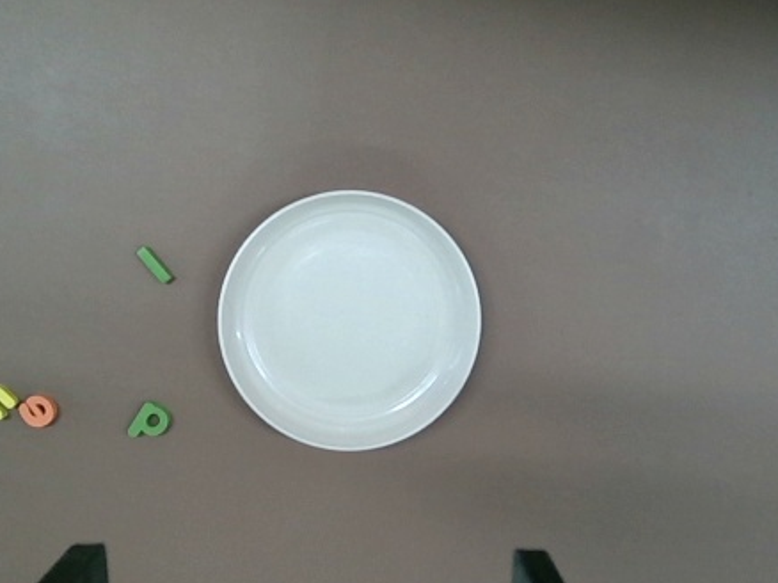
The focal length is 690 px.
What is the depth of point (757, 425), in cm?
55.9
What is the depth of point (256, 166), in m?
0.527
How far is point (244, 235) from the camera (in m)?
0.533
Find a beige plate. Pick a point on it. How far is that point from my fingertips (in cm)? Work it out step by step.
Where the fingertips would meet: pixel (316, 564), depth ≈ 16.4 cm
Beige plate: pixel (352, 319), depth ≈ 53.9 cm
Ahead = object depth − fingertip depth = 53.9 − 16.4 = 37.5 cm
Right of the fingertips ≈ 0.4 cm
Down from the fingertips ≈ -5.6 cm
Total distance = √(ahead² + right² + down²) = √(37.5² + 0.4² + (-5.6)²) = 37.9 cm
